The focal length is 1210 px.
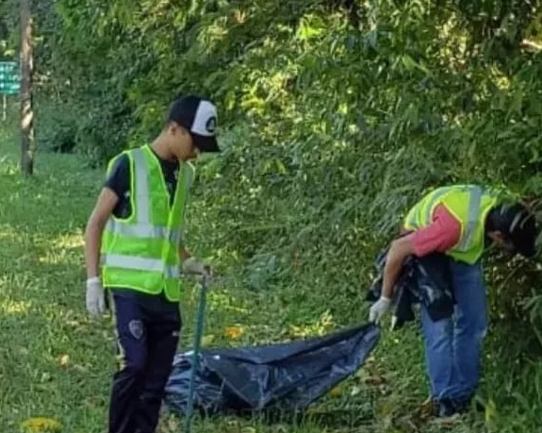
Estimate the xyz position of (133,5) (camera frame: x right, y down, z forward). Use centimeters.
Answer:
(-117, -180, 1038)

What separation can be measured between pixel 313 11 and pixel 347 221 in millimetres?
1721

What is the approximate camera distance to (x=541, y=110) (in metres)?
4.92

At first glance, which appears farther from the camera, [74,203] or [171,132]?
[74,203]

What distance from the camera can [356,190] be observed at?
7.34 meters

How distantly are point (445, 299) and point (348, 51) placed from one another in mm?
1467

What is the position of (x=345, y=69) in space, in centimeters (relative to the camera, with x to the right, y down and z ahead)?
(32, -63, 523)

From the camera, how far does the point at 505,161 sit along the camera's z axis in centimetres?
528

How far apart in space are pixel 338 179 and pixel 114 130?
572 inches

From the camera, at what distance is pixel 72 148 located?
89.6 feet

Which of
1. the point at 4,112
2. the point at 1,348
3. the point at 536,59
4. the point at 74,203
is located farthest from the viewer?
the point at 4,112

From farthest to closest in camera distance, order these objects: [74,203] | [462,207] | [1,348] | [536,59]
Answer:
[74,203], [1,348], [462,207], [536,59]

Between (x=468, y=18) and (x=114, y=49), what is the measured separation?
11.1 meters

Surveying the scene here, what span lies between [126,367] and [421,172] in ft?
6.91

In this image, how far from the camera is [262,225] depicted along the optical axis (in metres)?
10.3

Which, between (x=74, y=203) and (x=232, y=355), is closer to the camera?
(x=232, y=355)

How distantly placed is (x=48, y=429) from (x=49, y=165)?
57.5ft

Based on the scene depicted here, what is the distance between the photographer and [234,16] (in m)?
9.62

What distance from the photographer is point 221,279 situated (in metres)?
10.0

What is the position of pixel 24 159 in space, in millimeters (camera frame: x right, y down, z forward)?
(-3787, -866, 18593)

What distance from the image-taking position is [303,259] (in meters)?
8.84

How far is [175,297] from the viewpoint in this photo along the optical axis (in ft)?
17.0

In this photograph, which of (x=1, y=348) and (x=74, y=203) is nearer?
(x=1, y=348)
